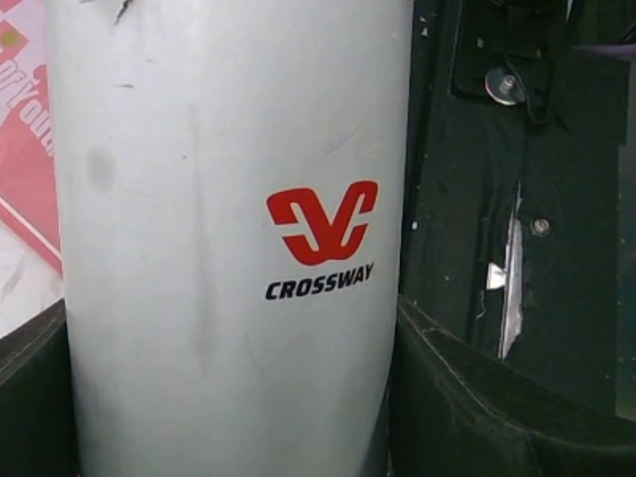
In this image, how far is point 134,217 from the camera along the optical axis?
0.285 feet

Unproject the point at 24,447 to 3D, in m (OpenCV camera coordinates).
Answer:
(-0.047, 0.033, 0.095)

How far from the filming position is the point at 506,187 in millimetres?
392

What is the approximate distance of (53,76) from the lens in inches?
3.62

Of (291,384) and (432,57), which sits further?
(432,57)

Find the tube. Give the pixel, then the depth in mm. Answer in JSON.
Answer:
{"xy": [230, 254], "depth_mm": 87}

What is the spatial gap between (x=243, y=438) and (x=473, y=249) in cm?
30.2

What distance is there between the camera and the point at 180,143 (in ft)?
0.271

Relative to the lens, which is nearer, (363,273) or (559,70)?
(363,273)

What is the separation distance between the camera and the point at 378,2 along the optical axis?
0.289ft

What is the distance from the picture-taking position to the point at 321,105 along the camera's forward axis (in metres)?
0.086

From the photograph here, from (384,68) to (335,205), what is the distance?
22mm

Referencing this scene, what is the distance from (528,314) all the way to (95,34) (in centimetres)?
32.7

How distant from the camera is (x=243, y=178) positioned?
3.33 inches

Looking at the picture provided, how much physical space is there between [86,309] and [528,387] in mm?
69

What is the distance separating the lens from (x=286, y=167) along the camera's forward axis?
8.6 centimetres

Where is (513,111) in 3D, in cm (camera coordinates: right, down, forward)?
(12.6, -8.2, 41.2)

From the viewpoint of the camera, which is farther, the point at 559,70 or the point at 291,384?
the point at 559,70
